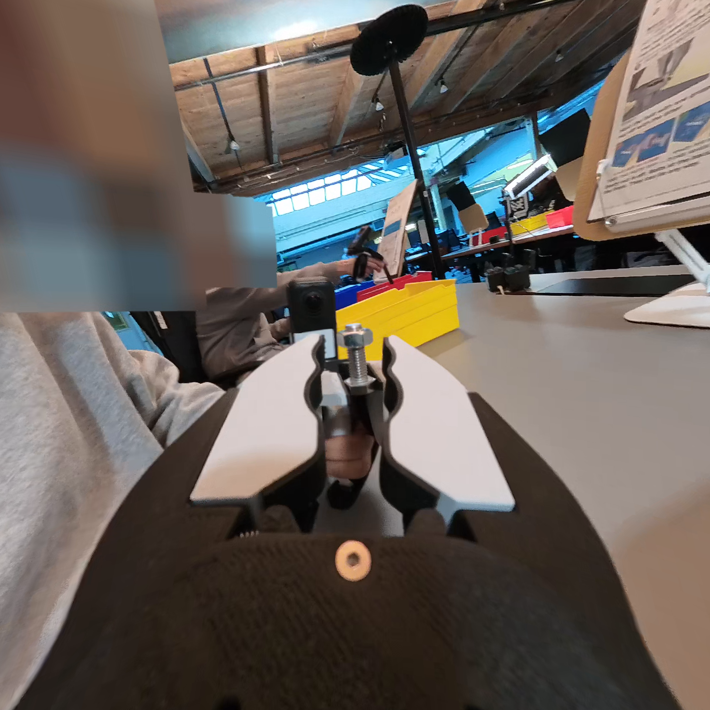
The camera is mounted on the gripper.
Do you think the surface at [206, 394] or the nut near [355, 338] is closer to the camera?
the nut near [355, 338]
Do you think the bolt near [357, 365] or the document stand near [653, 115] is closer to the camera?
the bolt
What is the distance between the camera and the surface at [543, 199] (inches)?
approximately 96.2 inches
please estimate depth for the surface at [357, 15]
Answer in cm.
approximately 198.8 centimetres
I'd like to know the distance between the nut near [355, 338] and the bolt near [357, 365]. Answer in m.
approximately 0.016 metres
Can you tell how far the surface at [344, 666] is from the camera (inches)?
approximately 1.6 inches
